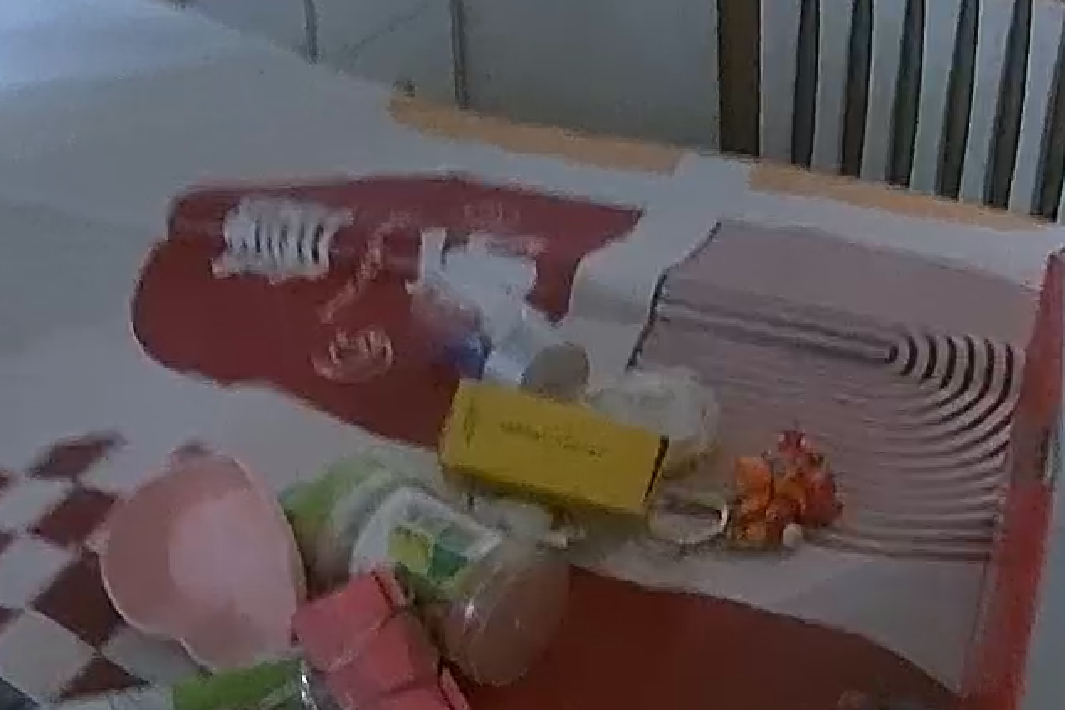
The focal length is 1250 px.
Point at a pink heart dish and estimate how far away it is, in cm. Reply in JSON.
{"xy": [202, 563], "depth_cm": 38.9}
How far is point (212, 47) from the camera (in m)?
0.808
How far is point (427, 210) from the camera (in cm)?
61.5
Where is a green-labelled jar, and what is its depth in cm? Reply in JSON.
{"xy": [439, 551], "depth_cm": 36.7}
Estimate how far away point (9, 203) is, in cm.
67.4
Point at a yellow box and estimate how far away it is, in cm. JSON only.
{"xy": [556, 447], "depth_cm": 41.0}
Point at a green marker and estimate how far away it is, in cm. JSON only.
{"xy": [185, 705], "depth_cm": 35.6}
